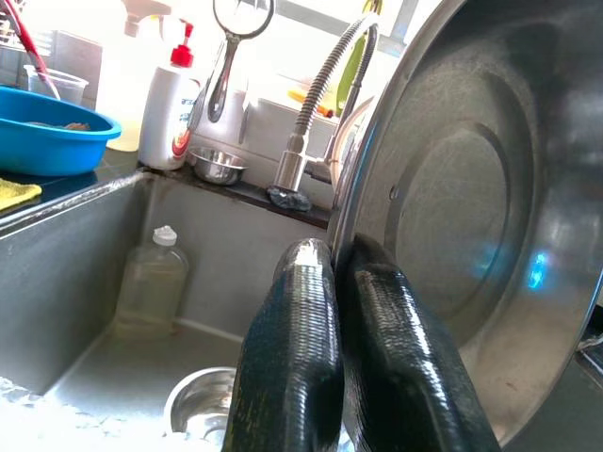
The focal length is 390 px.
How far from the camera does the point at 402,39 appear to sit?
1.788 feet

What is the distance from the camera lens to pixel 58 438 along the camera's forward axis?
0.120 meters

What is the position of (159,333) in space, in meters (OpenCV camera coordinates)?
(-0.214, 0.159, 0.553)

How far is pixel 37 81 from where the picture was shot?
1.619 feet

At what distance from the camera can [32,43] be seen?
46.5 cm

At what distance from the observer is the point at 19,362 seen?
35.4cm

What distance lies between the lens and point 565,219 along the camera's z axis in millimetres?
193

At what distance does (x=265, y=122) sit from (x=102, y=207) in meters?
0.259

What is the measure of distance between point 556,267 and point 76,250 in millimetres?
419

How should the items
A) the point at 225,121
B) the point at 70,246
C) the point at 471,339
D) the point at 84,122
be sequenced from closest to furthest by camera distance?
the point at 471,339, the point at 70,246, the point at 84,122, the point at 225,121

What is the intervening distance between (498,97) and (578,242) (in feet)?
0.311

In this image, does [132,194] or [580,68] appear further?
[132,194]

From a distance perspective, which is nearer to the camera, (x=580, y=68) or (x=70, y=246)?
(x=580, y=68)

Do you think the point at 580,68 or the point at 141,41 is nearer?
the point at 580,68

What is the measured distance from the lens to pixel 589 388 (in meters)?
0.365

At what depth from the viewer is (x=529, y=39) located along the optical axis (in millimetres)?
138

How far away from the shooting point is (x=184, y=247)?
0.568m

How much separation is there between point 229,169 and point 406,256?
43.0cm

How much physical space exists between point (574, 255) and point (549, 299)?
0.026 metres

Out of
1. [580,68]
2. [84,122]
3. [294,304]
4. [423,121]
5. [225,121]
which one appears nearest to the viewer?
[294,304]

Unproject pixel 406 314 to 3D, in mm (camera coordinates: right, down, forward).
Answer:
(17, 15, 64)

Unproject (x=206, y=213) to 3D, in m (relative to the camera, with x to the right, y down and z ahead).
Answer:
(-0.144, -0.018, 0.551)

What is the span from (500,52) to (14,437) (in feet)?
0.686
